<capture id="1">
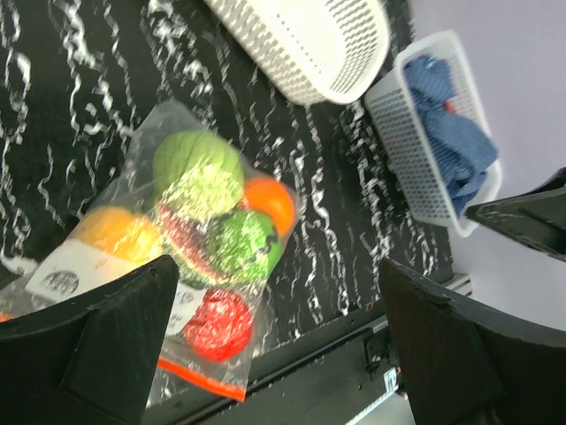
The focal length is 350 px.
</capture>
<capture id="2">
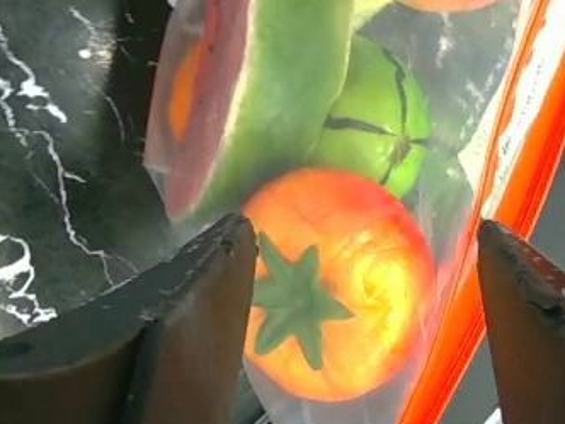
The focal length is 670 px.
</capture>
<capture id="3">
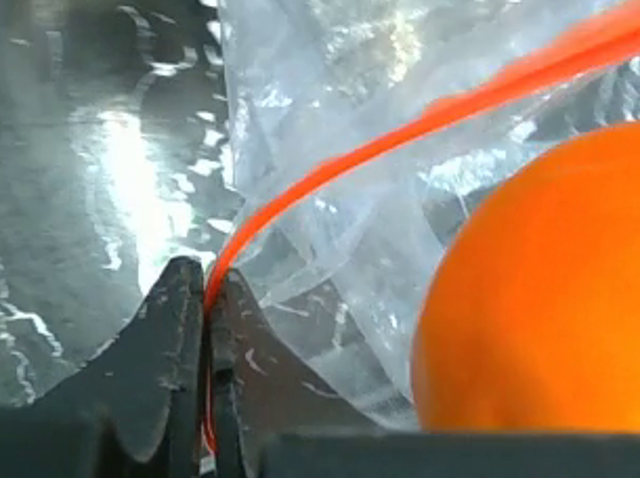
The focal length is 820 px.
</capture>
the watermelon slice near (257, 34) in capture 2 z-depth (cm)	21.7
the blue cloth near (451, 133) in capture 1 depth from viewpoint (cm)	56.0
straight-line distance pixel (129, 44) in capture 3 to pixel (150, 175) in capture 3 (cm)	5.2
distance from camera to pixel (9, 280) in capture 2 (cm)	35.2
